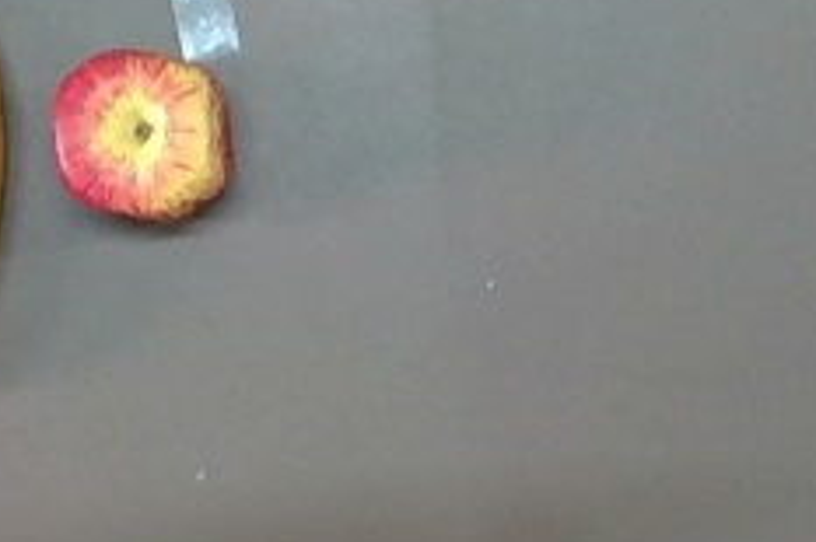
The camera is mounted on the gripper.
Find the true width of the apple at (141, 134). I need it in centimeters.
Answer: 6.4
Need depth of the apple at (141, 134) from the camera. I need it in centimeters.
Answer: 51.3
